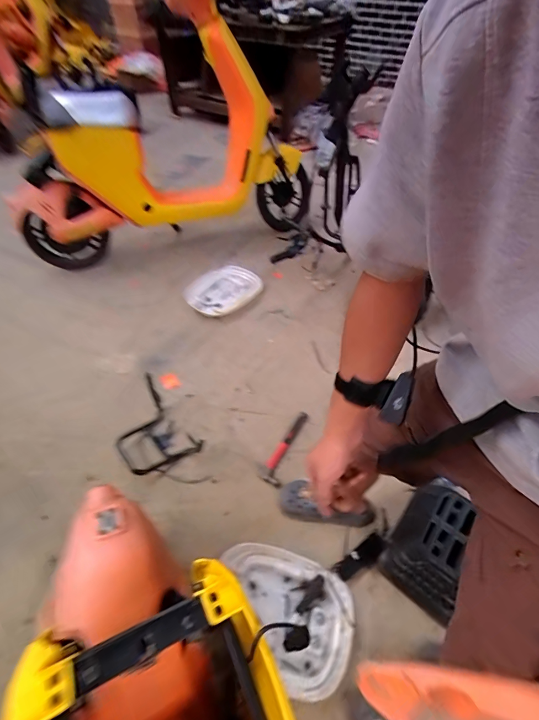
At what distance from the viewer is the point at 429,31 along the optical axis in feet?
0.718

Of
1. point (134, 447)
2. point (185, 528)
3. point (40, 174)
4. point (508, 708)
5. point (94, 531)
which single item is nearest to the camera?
point (508, 708)

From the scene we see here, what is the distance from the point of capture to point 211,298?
1.741m

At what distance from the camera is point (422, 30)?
224 millimetres

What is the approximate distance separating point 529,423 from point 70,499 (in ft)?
3.869

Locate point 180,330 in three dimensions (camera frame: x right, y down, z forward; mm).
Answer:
(-415, -136, 1644)

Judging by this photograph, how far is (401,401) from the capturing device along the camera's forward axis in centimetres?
46.0

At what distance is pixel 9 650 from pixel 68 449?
55.8 cm

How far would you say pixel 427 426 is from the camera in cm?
54.6

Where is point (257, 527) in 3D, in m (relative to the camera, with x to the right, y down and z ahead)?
(-0.035, 0.498, 1.043)

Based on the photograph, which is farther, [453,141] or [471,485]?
[471,485]

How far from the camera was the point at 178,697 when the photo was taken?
54.6 centimetres

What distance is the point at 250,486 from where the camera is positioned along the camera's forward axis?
1137 millimetres

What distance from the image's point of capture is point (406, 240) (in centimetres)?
32.7

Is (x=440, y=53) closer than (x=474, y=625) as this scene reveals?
Yes

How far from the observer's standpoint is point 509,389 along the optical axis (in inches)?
11.93

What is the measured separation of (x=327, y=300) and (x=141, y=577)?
133.0 cm

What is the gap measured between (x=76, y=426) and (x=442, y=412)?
4.023ft

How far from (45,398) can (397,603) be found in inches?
50.85

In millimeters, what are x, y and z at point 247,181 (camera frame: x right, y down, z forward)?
(-118, -967, 1907)

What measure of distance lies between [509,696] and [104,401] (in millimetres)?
1352

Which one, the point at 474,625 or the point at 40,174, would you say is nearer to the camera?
the point at 474,625

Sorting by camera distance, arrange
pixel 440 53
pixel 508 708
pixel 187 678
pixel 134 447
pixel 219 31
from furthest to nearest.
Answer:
pixel 219 31 → pixel 134 447 → pixel 187 678 → pixel 508 708 → pixel 440 53
